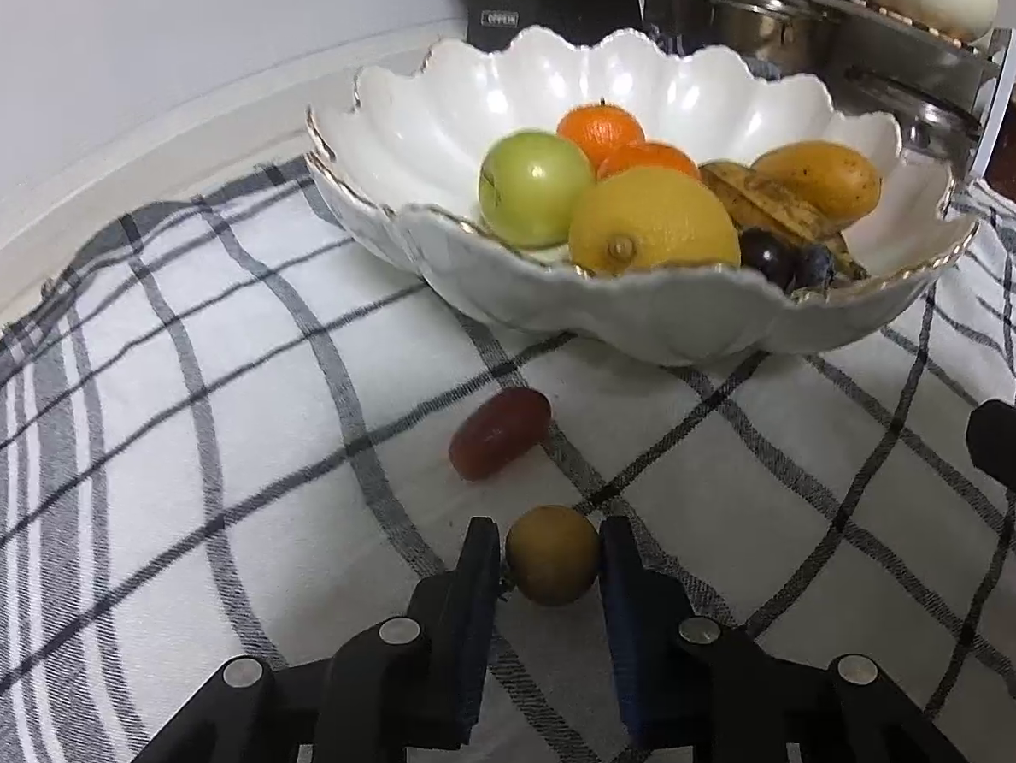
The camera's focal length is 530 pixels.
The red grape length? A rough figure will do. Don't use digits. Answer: Three centimetres
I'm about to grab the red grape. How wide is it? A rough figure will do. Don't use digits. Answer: Two centimetres
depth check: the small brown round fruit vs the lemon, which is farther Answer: The lemon
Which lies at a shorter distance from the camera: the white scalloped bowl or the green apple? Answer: The white scalloped bowl
